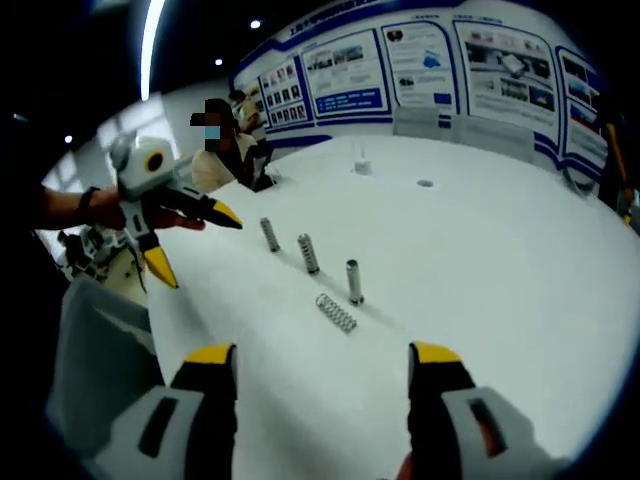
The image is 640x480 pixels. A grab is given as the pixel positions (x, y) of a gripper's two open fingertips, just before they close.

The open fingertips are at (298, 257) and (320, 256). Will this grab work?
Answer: Yes

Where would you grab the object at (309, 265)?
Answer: [[288, 263], [330, 250]]

